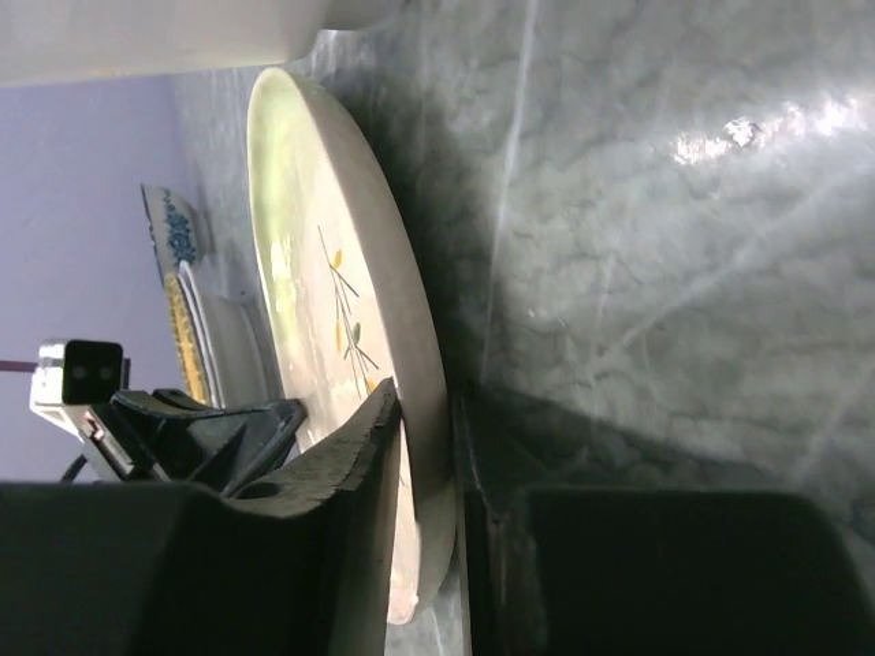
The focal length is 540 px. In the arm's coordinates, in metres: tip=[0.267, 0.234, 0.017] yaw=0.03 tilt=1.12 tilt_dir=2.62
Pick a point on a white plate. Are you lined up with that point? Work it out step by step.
White plate: pixel (342, 286)
Where the gripper would land if lowered straight down: (462, 382)
Error right in the image ~ -0.084 m
Error up in the image ~ 0.008 m
Image right, in the arm's axes = (cos(yaw), sin(yaw)) = (cos(0.03), sin(0.03)) = (1.000, 0.030)
Image up, in the arm's axes = (-sin(yaw), cos(yaw)) = (-0.030, 1.000)
Move = error right * image right + error up * image up = -0.084 * (1.000, 0.030) + 0.008 * (-0.030, 1.000) = (-0.084, 0.005) m
Goal = tip + move = (0.267, 0.234) + (-0.084, 0.005) = (0.183, 0.239) m
Length of the move = sqrt((-0.084)**2 + 0.005**2) = 0.084 m
Lined up (within 0.02 m)? 0.084 >= 0.02, so no
